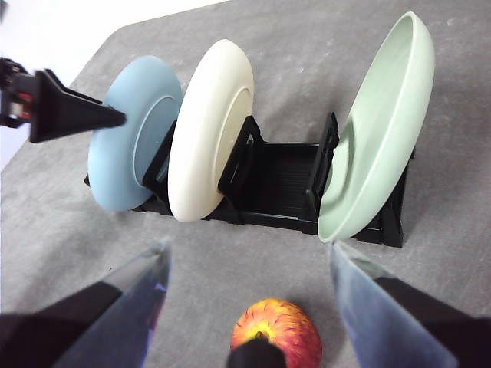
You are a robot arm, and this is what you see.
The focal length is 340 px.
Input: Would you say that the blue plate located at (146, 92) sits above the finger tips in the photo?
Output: Yes
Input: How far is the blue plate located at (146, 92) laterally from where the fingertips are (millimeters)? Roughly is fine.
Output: Left 116 mm
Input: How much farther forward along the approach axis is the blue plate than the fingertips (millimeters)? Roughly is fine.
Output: 280 mm
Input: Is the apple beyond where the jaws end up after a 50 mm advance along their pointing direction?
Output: Yes
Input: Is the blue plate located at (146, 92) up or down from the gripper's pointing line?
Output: Up
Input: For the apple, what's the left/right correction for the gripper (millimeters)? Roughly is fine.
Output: Right 19 mm
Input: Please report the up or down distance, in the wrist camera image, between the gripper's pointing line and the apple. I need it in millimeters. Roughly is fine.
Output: Down 135 mm
